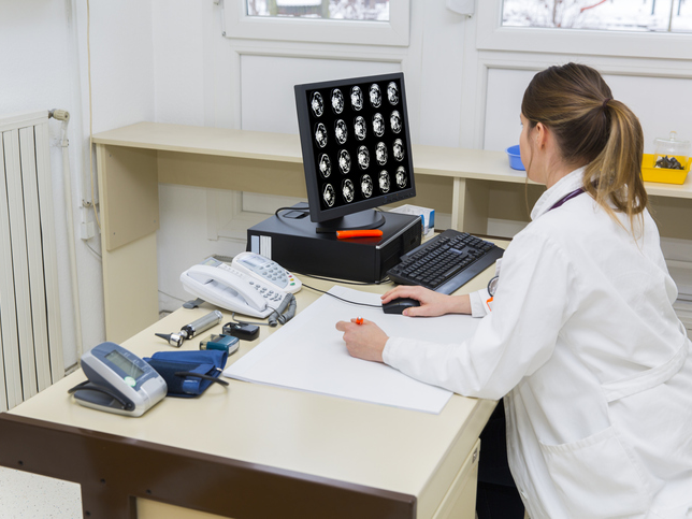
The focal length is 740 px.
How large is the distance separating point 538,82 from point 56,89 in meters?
1.77

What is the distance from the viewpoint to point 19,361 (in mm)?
2396

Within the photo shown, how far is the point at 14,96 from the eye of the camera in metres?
2.33

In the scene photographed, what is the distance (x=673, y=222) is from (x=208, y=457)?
75.6 inches

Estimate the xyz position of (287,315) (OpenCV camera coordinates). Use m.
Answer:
(-0.12, 0.12, 1.56)

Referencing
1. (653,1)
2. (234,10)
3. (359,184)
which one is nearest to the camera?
(359,184)

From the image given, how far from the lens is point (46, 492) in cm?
216

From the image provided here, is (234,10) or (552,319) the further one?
(234,10)

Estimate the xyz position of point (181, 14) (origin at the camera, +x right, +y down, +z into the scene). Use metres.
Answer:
(-0.64, -0.95, 2.87)

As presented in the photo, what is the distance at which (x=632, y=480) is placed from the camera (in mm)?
1198

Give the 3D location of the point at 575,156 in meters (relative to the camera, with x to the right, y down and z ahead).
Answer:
(0.40, -0.18, 1.30)

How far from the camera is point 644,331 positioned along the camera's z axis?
4.00 feet

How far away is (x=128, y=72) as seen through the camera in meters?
2.82

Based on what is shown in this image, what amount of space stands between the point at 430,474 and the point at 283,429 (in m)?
0.24

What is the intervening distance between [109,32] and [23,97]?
0.47 metres

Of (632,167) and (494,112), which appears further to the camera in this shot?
(494,112)

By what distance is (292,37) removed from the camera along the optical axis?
2729 millimetres

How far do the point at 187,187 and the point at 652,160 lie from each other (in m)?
1.78

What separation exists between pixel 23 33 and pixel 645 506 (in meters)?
2.18

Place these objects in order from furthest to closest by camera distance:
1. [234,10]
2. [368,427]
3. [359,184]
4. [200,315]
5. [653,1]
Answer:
[234,10], [653,1], [359,184], [200,315], [368,427]

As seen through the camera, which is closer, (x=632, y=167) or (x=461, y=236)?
(x=632, y=167)

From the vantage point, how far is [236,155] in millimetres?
2439

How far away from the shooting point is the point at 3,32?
2258mm
